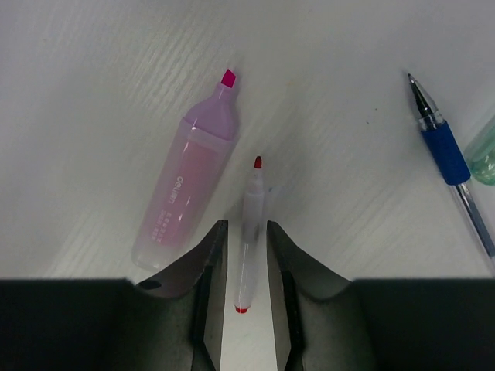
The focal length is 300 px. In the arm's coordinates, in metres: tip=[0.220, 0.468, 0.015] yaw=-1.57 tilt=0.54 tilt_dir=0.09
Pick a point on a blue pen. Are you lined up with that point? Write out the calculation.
Blue pen: at (435, 131)
Spot straight below the gripper: (247, 225)
Gap right in the image ~ 0.081 m
Gap up in the image ~ 0.048 m
Image right, in the arm's axes = (cos(yaw), sin(yaw)) = (cos(-1.57), sin(-1.57)) = (0.001, -1.000)
Image up, in the arm's axes = (-sin(yaw), cos(yaw)) = (1.000, 0.001)
Move = gap right * image right + gap up * image up = 0.081 * (0.001, -1.000) + 0.048 * (1.000, 0.001) = (0.048, -0.081) m
Target = tip + move = (0.220, 0.468) + (0.048, -0.081) = (0.268, 0.387) m
Length of the move = sqrt(0.048**2 + (-0.081)**2) = 0.094 m
Lined up (within 0.02 m)? 0.094 >= 0.02, so no
